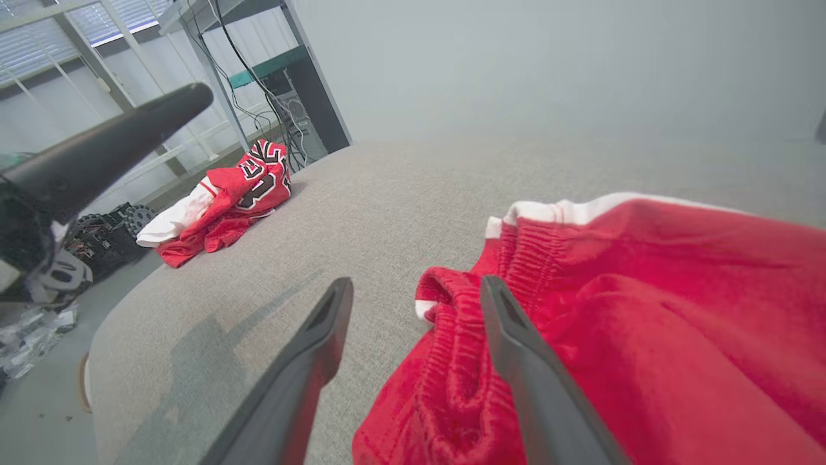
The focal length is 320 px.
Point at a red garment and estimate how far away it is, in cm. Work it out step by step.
Pixel: (248, 186)
Opposite edges: (161, 255), (286, 155)
Size in the image = sqrt((286 - 161)**2 + (255 - 155)**2) = 160 px
Actual size ~ 19.4 cm
Distance from the camera = focal length * actual size / size in the image = 320 * 19.4 / 160 = 38.8 cm
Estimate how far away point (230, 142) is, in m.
2.432
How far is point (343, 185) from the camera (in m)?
0.385
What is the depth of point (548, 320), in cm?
12.2
